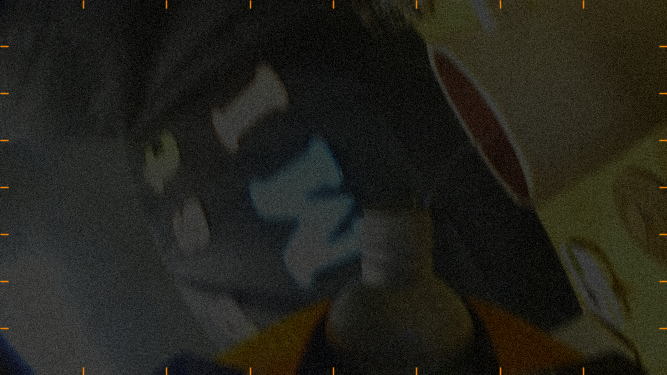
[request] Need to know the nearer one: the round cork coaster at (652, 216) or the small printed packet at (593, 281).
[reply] The round cork coaster is closest.
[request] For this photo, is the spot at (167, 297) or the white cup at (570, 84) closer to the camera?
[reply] Should be the white cup at (570, 84).
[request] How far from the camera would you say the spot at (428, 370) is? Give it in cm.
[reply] Somewhere near 8.7 cm.
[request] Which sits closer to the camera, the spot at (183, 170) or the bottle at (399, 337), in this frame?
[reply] The bottle at (399, 337) sits closer.
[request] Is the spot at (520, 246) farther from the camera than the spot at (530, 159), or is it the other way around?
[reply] the spot at (520, 246)
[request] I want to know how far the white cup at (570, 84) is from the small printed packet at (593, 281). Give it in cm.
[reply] It's about 35.0 cm.
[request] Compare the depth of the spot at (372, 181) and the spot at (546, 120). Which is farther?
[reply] I'd go with the spot at (372, 181).
